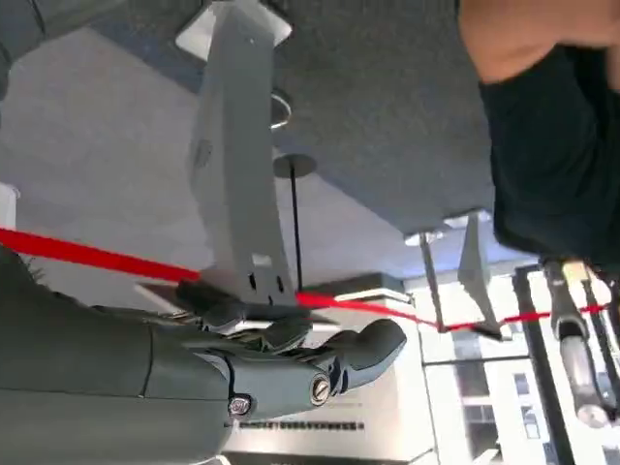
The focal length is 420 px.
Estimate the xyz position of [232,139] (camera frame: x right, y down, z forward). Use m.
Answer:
(-0.225, -0.270, 1.201)

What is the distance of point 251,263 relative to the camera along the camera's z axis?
3.607 feet

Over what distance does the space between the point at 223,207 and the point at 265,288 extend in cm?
24.6

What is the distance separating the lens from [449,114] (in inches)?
84.14

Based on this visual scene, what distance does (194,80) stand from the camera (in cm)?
168.1

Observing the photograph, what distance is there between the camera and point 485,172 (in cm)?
286.0

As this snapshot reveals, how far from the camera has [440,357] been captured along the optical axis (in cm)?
561.0

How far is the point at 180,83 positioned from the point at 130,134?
48.3 centimetres

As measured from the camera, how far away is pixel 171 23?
1389 millimetres

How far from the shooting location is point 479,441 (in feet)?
16.799

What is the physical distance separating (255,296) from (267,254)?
148mm

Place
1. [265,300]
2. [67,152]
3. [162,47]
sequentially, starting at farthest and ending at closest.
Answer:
1. [67,152]
2. [162,47]
3. [265,300]

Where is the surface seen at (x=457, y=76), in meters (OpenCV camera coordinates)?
(0.625, -0.668, 1.843)

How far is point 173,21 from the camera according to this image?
1.379 metres

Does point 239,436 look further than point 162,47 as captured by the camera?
Yes

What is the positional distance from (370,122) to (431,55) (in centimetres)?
48.3

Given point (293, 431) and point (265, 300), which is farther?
point (293, 431)

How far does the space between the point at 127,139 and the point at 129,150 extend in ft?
0.347

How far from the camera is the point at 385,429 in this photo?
16.280 feet

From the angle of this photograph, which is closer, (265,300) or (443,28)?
(265,300)

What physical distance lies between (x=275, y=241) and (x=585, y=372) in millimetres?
1163

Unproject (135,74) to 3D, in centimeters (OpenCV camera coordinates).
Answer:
(-69.1, -62.6, 159.8)

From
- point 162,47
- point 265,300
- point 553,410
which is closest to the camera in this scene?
point 265,300
